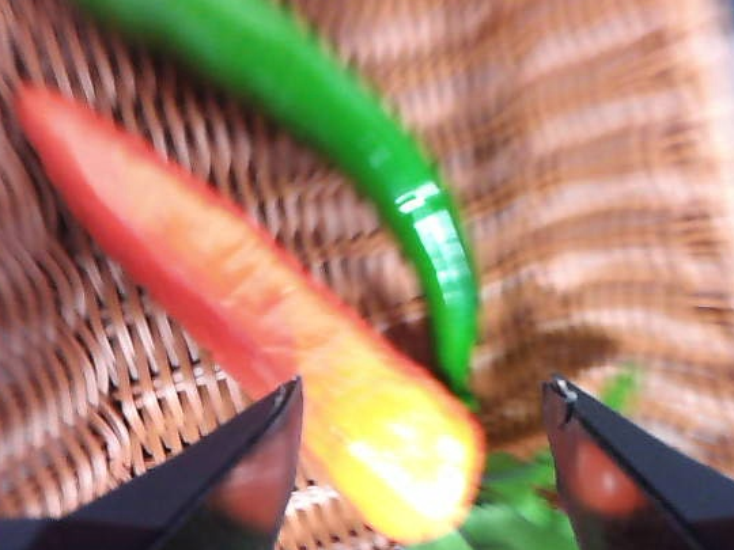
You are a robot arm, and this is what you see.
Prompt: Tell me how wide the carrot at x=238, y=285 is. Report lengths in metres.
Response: It measures about 0.030 m.

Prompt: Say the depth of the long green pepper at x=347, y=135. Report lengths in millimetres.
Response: 155 mm, roughly.

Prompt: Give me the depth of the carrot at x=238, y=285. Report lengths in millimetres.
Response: 145 mm from the camera.

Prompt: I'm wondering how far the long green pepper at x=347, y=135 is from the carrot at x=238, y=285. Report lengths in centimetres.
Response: Roughly 4.6 cm in a straight line.

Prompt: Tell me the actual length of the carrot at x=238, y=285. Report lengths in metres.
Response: 0.145 m or so.

